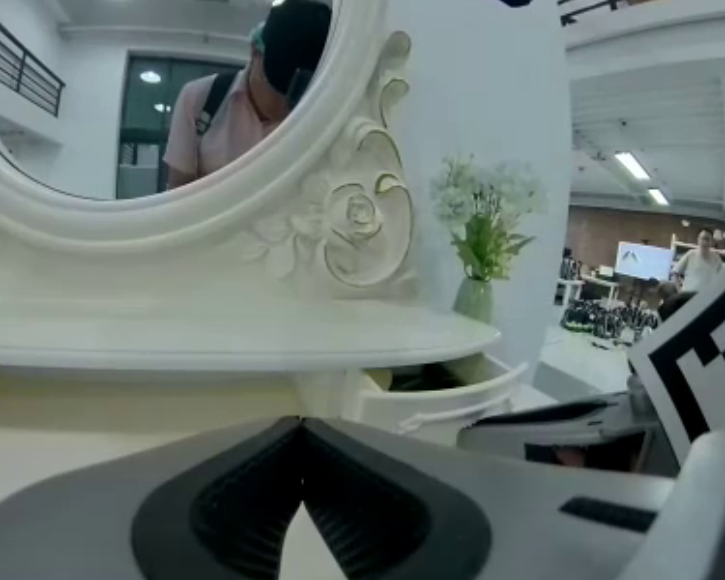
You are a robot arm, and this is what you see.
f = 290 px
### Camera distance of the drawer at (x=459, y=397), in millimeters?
201 millimeters

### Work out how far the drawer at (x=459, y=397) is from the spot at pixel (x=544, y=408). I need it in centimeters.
7.2 centimeters

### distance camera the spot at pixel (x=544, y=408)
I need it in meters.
0.205 meters

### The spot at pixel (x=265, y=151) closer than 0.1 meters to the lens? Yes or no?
No

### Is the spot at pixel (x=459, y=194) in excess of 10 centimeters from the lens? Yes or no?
Yes

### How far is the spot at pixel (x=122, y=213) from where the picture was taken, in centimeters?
19.2 centimeters

